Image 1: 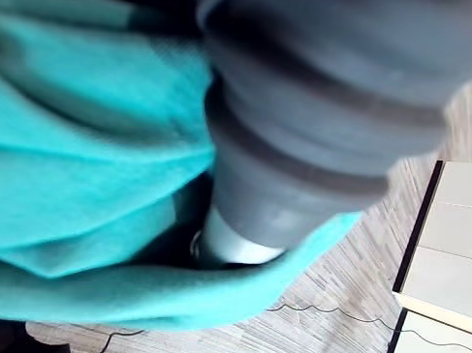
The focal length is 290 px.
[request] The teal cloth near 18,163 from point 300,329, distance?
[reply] 60.9 inches
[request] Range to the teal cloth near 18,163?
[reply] 2.6 inches
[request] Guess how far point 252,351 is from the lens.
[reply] 44.6 inches
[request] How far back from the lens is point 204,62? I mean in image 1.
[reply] 2.7 inches
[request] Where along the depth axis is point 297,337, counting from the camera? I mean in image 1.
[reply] 53.7 inches
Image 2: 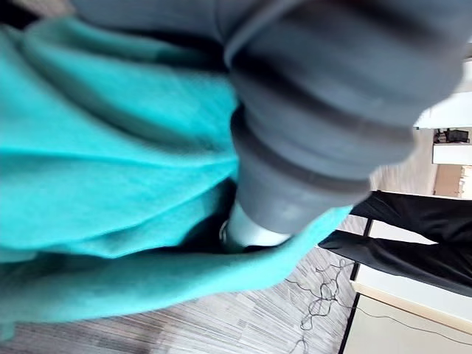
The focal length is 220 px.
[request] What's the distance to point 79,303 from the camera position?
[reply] 3.1 inches
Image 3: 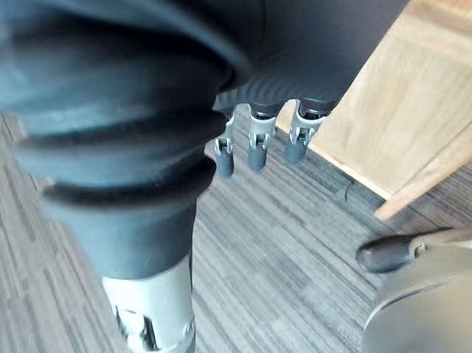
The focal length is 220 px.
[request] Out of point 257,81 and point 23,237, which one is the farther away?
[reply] point 23,237
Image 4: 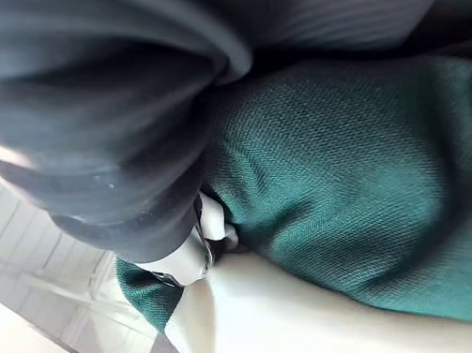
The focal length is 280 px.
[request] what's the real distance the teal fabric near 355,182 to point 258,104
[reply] 1.2 inches
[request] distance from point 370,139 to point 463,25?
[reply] 2.5 inches
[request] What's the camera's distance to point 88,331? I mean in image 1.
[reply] 26.9 inches
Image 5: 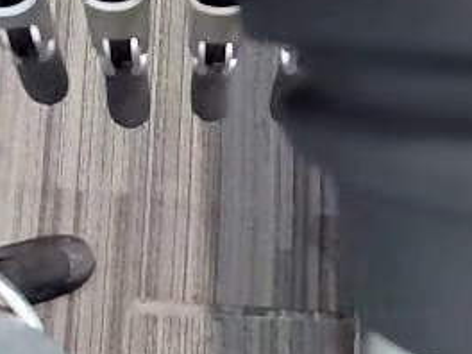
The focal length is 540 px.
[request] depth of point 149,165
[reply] 22.9 inches
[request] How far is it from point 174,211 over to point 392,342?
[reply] 20.6 inches
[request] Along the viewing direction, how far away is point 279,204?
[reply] 25.2 inches
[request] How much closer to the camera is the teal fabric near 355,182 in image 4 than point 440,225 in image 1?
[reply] 76.7 inches
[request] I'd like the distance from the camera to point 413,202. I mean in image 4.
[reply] 3.0 inches
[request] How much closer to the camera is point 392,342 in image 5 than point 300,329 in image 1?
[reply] 51.9 inches
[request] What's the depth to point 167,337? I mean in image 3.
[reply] 3.2 inches
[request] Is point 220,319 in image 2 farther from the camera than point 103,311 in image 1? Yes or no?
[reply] yes
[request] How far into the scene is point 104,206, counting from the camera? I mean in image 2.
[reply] 2.8 inches
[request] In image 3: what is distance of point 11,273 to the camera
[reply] 32.4 inches
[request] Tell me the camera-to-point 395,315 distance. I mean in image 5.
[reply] 2.6 inches
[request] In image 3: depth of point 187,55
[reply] 1.9 inches
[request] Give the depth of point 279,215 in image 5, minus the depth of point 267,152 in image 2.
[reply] 22.8 inches
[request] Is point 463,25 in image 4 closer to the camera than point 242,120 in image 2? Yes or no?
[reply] no
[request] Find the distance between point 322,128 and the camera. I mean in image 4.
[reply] 2.8 inches
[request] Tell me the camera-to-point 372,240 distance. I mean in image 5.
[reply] 2.5 inches
